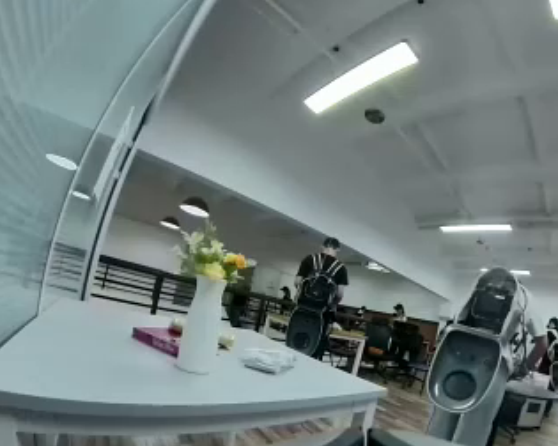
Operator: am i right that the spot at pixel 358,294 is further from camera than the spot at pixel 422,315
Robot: Yes
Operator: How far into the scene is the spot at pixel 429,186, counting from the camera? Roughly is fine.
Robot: 4.4 m
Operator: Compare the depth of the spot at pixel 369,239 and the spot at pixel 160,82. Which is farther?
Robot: The spot at pixel 369,239
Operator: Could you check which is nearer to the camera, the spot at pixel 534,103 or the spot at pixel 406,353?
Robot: The spot at pixel 534,103
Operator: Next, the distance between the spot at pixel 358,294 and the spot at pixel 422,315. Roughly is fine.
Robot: 1.4 m
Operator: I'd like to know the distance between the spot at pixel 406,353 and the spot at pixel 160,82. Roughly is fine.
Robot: 4.8 m
